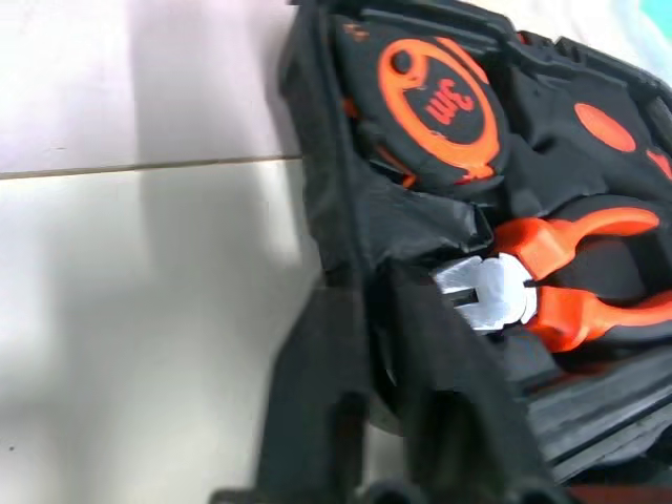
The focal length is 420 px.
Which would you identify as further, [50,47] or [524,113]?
[524,113]

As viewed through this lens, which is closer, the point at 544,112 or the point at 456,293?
the point at 456,293

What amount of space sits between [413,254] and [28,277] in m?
0.086

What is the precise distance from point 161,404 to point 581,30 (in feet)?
0.996

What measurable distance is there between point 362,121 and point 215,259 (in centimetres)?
5.1

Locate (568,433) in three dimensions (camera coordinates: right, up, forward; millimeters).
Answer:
(55, -42, 96)

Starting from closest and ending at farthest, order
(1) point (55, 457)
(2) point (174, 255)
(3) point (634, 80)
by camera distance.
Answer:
(1) point (55, 457), (2) point (174, 255), (3) point (634, 80)

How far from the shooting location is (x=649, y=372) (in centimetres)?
11.1

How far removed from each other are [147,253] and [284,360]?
47 mm

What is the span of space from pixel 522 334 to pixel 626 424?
36 mm

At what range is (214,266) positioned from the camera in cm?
10.0

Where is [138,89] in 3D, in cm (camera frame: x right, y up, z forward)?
(-5.2, 4.4, 10.8)

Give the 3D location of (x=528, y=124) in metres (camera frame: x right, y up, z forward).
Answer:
(0.063, 0.043, 0.134)

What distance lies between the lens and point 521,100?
13.6cm

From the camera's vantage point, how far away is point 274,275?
0.103 m

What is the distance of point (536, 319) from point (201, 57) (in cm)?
11.9

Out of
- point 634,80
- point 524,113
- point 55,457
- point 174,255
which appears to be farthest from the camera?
point 634,80

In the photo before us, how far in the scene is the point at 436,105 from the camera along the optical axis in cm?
11.4

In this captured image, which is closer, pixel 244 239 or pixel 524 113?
pixel 244 239

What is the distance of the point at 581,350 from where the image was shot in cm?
10.9

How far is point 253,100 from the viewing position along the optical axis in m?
0.119

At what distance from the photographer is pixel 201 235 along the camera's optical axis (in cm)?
10.2

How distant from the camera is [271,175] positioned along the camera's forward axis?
0.366ft
